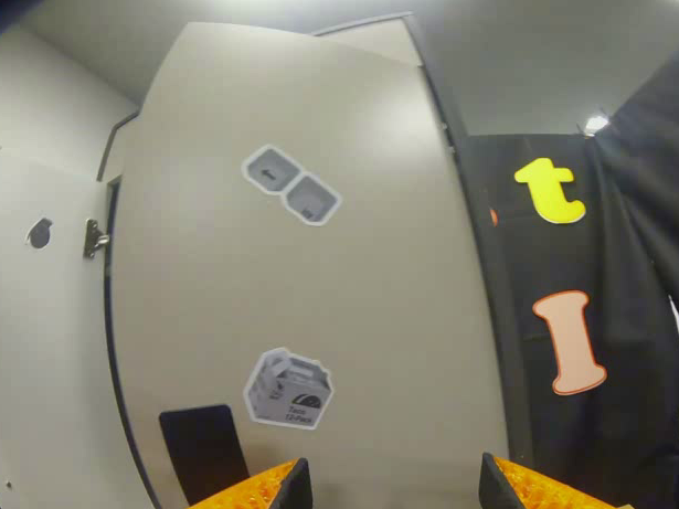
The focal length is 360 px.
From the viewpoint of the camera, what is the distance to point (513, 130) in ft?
3.677

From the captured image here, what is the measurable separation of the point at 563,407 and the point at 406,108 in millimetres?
883

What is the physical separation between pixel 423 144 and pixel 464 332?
0.188m

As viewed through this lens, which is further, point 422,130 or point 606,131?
point 606,131

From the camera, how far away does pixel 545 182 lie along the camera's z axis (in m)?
0.964

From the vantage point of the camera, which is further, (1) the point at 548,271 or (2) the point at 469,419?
(1) the point at 548,271

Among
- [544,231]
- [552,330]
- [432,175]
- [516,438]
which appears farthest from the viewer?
[544,231]

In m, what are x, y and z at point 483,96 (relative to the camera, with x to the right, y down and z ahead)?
(0.534, -0.754, 1.211)

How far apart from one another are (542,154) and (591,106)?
349mm

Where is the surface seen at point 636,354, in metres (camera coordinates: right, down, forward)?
(0.799, 0.272, 0.662)

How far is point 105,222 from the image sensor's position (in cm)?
44.2

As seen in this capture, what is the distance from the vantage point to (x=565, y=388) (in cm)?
71.2

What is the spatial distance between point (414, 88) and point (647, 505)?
4.141 ft

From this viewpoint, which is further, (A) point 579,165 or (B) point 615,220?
(A) point 579,165

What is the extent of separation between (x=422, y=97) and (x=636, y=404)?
3.236 ft

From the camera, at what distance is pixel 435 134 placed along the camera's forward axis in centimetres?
30.4

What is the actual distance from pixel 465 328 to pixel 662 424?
93.2 cm

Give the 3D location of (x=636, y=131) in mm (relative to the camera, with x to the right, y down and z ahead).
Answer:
(837, -480, 711)

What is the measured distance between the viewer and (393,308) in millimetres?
241

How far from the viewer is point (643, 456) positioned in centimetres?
53.3

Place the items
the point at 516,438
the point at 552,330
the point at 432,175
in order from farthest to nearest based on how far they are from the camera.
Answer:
the point at 552,330 > the point at 432,175 > the point at 516,438

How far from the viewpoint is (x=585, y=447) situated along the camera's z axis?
631mm

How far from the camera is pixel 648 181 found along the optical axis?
698 mm
